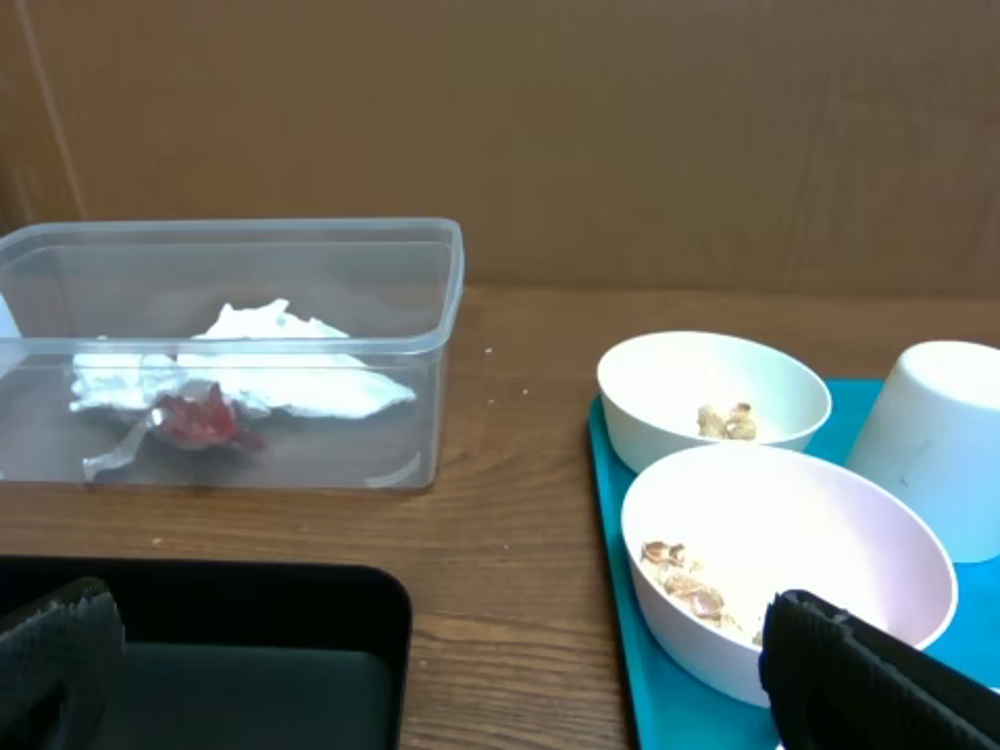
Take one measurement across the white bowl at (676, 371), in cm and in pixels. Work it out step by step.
True size ≈ 11.7 cm
Opposite edges: (604, 408), (819, 378)
Size in the image = √((819 - 604)² + (408 - 378)²) = 217 px
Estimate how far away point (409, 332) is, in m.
0.48
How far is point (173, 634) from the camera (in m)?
0.28
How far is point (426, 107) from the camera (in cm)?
54.3
